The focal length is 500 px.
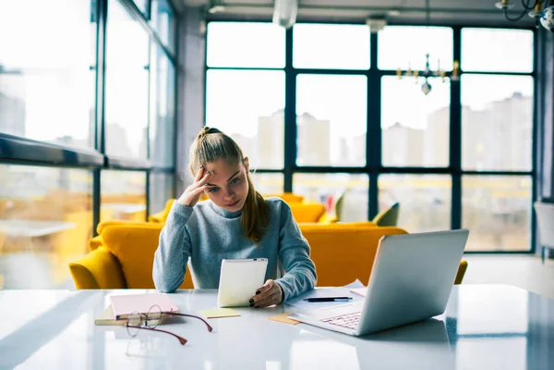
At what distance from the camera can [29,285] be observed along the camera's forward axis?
2277 mm

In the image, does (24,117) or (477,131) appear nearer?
(24,117)

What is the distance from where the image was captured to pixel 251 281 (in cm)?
121

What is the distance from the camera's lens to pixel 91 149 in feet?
10.1

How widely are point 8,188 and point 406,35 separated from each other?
19.0ft

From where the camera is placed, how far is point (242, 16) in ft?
21.4

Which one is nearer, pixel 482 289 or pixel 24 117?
pixel 482 289

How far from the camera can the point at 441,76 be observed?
4.86 meters

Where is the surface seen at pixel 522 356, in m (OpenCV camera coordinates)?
(0.44, 0.31, 0.89)

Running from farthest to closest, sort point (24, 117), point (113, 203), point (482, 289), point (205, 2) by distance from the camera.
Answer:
1. point (205, 2)
2. point (113, 203)
3. point (24, 117)
4. point (482, 289)

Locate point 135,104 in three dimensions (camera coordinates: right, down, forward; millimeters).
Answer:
(-1191, -679, 4168)

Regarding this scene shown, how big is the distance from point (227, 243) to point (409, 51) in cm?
576

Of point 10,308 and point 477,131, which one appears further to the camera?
point 477,131

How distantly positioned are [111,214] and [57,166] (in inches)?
40.5

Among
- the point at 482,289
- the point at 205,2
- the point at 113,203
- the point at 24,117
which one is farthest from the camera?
the point at 205,2

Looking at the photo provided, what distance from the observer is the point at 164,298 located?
3.96ft

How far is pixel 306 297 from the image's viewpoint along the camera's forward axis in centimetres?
135

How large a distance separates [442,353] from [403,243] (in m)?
0.21

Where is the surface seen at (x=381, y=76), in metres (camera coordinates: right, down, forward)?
(1.39, -1.43, 6.56)

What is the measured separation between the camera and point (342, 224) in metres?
2.22

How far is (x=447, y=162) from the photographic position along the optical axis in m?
6.63

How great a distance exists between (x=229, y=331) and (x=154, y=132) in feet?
14.1

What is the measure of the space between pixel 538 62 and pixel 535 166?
4.54 ft
